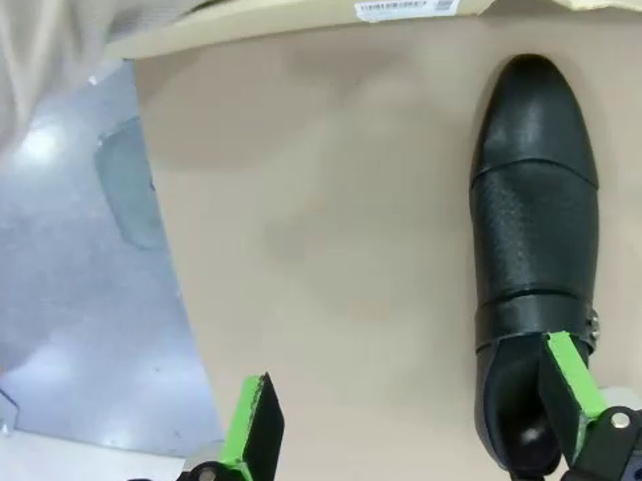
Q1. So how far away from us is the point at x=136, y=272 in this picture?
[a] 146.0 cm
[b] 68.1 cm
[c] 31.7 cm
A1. [a]

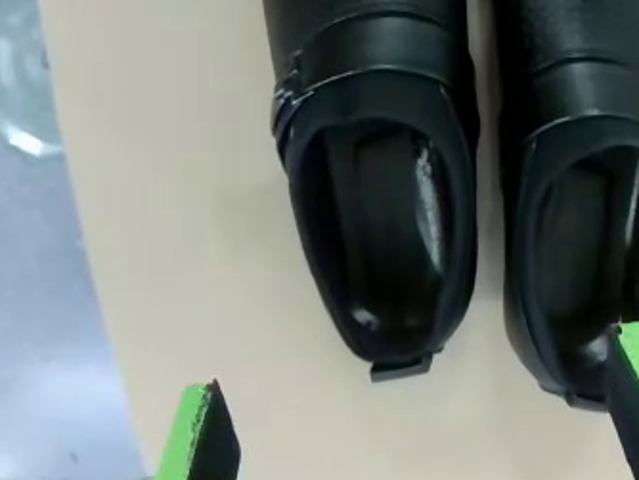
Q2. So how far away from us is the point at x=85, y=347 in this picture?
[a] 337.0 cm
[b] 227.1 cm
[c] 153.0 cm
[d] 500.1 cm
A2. [c]

